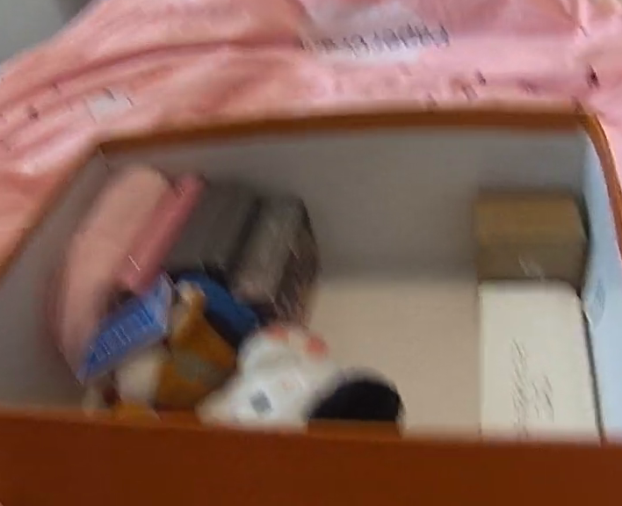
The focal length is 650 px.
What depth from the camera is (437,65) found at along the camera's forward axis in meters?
0.609

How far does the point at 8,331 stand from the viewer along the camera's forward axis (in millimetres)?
312

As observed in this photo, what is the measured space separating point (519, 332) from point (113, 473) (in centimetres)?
20.8

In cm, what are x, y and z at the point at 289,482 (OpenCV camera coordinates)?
(-0.7, 7.8, 21.4)

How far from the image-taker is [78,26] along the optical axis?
0.912m

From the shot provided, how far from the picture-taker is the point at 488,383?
30.1 cm

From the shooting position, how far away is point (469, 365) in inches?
13.63

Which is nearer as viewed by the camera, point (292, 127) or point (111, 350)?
point (111, 350)

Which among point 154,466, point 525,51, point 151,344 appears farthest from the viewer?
point 525,51

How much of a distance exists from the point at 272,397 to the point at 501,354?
0.407 ft

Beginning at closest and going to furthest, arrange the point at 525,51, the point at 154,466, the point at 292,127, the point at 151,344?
the point at 154,466
the point at 151,344
the point at 292,127
the point at 525,51

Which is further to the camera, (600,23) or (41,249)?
(600,23)

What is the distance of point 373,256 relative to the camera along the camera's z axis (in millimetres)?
420

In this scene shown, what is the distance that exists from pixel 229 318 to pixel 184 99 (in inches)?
11.83

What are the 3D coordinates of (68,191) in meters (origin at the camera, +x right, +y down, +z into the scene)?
(-0.142, -0.040, 0.372)

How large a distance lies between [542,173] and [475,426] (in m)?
0.147

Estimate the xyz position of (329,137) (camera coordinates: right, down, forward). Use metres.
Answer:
(0.010, -0.066, 0.373)

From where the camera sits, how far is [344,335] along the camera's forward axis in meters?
0.383

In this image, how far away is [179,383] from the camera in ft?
0.968

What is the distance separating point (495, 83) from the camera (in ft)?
1.756

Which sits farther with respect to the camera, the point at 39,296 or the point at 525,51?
the point at 525,51

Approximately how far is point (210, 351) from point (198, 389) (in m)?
0.019

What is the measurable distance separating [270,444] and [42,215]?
0.216 metres
